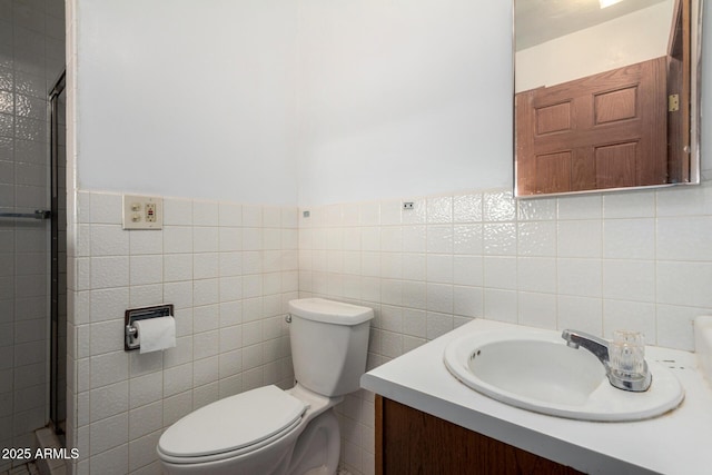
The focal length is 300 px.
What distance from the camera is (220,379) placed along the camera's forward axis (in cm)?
133

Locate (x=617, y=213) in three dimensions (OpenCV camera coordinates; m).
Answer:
(0.72, -0.07, 0.84)

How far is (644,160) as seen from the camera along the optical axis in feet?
2.65

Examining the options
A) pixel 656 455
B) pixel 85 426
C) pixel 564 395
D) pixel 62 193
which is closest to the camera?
pixel 656 455

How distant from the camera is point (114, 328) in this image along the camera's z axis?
105 cm

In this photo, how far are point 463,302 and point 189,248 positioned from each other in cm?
109

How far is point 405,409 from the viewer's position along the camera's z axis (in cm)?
61

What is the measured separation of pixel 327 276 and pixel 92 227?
3.01 ft

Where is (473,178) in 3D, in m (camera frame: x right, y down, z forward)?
(0.42, -0.21, 1.08)

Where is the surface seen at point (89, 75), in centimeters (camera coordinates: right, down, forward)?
(-89, -55, 102)

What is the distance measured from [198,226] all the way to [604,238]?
1.42 m

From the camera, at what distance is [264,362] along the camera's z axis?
1493 mm

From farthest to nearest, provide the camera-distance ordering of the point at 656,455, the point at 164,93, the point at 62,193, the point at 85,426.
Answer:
the point at 62,193, the point at 164,93, the point at 85,426, the point at 656,455

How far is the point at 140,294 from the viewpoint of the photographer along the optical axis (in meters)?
1.11

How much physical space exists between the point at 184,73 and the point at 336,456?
173 cm

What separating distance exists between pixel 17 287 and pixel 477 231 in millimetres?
2271

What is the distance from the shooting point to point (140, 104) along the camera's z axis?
1.14 m

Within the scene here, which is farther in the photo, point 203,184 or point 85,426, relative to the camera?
point 203,184

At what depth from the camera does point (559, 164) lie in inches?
36.6

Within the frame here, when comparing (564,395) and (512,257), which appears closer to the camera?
(564,395)

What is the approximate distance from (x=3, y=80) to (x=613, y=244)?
108 inches

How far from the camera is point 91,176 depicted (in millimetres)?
1021

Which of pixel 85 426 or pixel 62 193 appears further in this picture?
pixel 62 193
